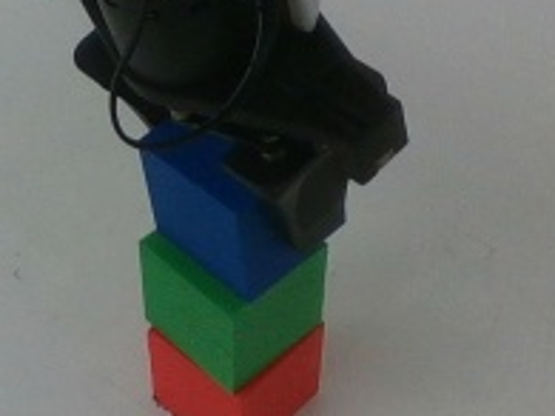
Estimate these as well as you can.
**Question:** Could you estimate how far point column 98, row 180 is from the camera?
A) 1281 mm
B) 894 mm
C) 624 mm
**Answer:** C

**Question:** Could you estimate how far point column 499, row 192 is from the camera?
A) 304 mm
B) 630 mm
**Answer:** B

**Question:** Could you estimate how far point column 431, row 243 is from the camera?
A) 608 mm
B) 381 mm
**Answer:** A

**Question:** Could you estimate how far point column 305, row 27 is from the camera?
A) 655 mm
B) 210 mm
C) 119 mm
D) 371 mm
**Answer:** D

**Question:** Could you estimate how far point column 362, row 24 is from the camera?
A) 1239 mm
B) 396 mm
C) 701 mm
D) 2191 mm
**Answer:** C

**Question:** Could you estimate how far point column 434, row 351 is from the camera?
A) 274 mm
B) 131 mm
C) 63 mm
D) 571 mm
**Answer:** D

